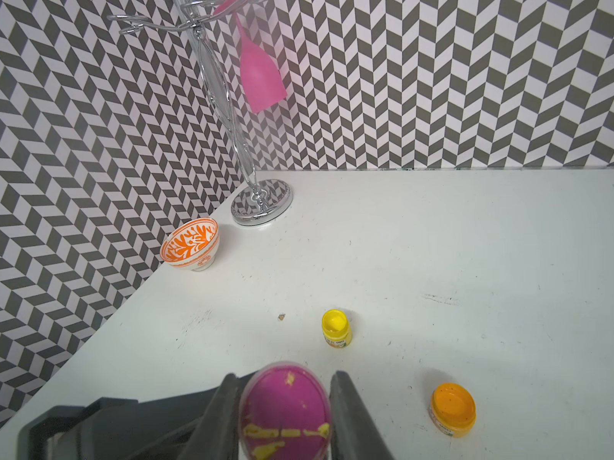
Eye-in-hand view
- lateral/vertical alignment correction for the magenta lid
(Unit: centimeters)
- right by 0.3 cm, down by 1.2 cm
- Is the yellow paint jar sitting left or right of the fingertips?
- right
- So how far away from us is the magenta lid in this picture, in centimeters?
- 9.8 cm
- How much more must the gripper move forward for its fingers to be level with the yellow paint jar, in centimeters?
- 16.6 cm
